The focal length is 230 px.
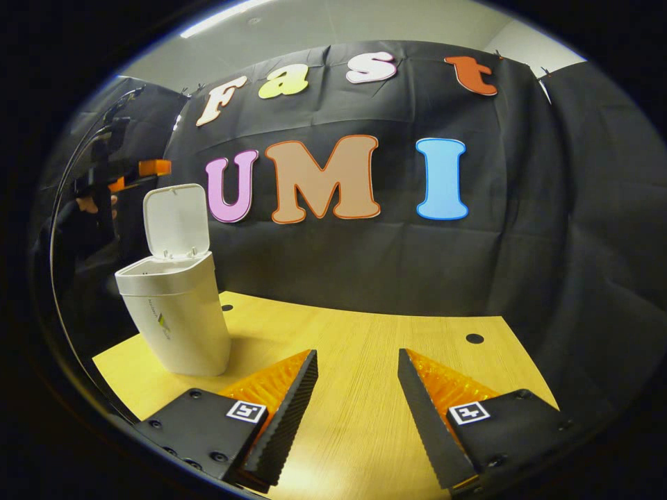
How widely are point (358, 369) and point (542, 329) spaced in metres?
0.658

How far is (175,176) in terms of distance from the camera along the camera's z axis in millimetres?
853

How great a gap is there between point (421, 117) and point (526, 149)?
13.10 inches

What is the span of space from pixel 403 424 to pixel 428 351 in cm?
24.2

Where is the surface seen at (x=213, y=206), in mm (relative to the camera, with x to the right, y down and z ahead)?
(-470, -203, 798)

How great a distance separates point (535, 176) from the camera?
0.436 meters

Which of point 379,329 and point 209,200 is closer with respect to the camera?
point 379,329

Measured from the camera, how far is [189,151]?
0.797 meters

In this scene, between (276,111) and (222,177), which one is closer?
(276,111)

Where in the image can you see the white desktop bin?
[178, 319]

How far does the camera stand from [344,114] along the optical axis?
59.2 centimetres

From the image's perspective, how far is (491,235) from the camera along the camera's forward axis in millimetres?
519

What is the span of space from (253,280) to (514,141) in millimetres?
1039

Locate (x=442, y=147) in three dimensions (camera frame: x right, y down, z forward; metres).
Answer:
(0.285, -0.327, 0.517)

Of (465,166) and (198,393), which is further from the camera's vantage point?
(465,166)

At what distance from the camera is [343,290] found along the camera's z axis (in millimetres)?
713

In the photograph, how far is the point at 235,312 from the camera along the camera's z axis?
0.711 m

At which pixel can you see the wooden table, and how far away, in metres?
(363, 347), 0.503 metres

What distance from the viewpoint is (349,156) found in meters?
0.610
